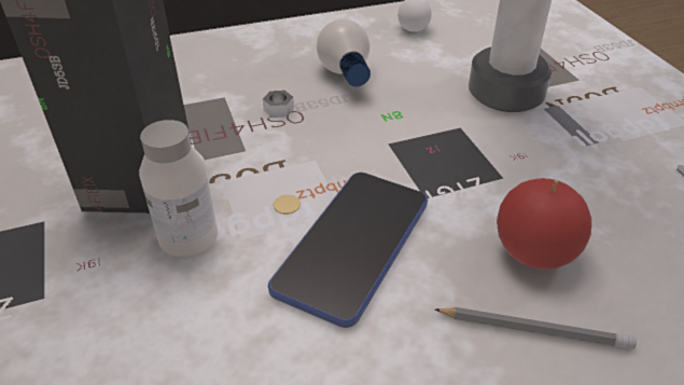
> what is distance of the bottle @ (177, 190) to the camera
Answer in a sentence.
The camera depth at the bottle @ (177, 190) is 16.2 in.
> what depth is the coin @ (287, 204) at
Answer in a sentence.
From where the picture was taken, the coin @ (287, 204) is about 19.4 in away.
> quick q: the nut @ (278, 104) under 30 in from the cam?
yes
> Do you think the point at (346, 222) or the point at (457, 105) is closer to the camera? Answer in a sentence.
Of the two, the point at (346, 222) and the point at (457, 105), the one nearest the camera is the point at (346, 222).
> Depth to the point at (215, 238), please. Answer in a sentence.
The distance between the lens and the point at (215, 238) is 18.4 in.
> Using depth, how far is the bottle @ (177, 190) from the coin @ (287, 204)? Answer in a sentence.
The bottle @ (177, 190) and the coin @ (287, 204) are 4.1 in apart.
> Work out which of the point at (672, 29) and the point at (384, 198) is closer to the camera. Answer in a sentence.
When the point at (672, 29) and the point at (384, 198) are compared by distance to the camera, the closer is the point at (384, 198).
> Estimate how far the nut @ (278, 104) lies from the point at (672, 29) in the physical scene. Answer in a sentence.
The distance separating the point at (672, 29) and the nut @ (278, 104) is roughly 83.9 in.
